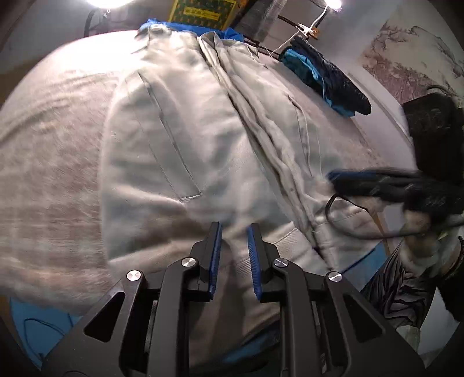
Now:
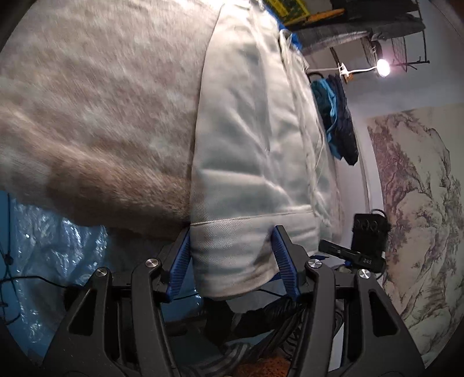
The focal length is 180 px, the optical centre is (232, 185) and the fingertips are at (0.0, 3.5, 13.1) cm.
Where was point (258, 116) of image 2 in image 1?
[165, 163]
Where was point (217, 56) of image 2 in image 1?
[106, 130]
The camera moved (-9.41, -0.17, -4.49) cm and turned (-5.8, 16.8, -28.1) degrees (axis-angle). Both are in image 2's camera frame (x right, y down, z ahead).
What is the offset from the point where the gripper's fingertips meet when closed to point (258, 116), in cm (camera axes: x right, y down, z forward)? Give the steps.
Match in image 1: (165, 163)
Lens distortion: small
Without the rotation = (165, 163) rotated by (5.8, -16.8, 28.1) degrees = (123, 90)
Disparity in x = 123 - 258 = -135 px
Pixels from centre = 123 - 232 = -109 px
Depth = (focal length × move right - pixels from centre × move ahead) / disparity = (180 × (-9.41) - (-109) × (-4.49)) / (-135) = (-1693.8 - 489.41) / (-135) = -2183.21 / (-135) = 16.2 cm
Right of the camera ≈ 2.5 cm
Down from the camera ≈ -6.5 cm
Offset = (right, down, depth) - fingertips = (2.5, -6.5, 16.2) - (0.0, 3.5, 13.1) = (2.5, -10.0, 3.1) cm
If I closed now, would that point be between the fingertips? no
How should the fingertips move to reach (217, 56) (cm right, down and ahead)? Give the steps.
Match in image 1: (106, 130)
Lens distortion: too large to triangulate
Depth ≈ 12.8 cm
Right of the camera ≈ -1.3 cm
Down from the camera ≈ -11.3 cm
Offset = (right, down, depth) - fingertips = (-1.3, -11.3, 12.8) - (0.0, 3.5, 13.1) = (-1.3, -14.8, -0.3) cm
If I closed now, would that point be between the fingertips? no
